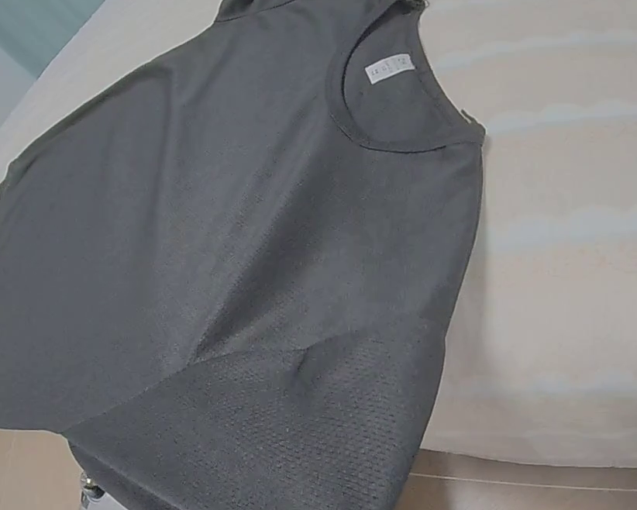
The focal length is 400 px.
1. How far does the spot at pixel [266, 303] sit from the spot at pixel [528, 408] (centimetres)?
approx. 14.7 centimeters
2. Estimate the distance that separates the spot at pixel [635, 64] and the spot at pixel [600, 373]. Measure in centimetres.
approx. 19.6 centimeters
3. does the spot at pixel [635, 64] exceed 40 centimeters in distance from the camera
no
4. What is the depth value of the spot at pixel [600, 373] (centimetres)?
approx. 14.5 centimeters
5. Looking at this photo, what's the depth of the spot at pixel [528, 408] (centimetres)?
approx. 16.6 centimeters
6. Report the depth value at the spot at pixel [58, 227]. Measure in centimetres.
approx. 38.3 centimeters
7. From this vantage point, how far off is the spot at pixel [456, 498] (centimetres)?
approx. 46.2 centimeters
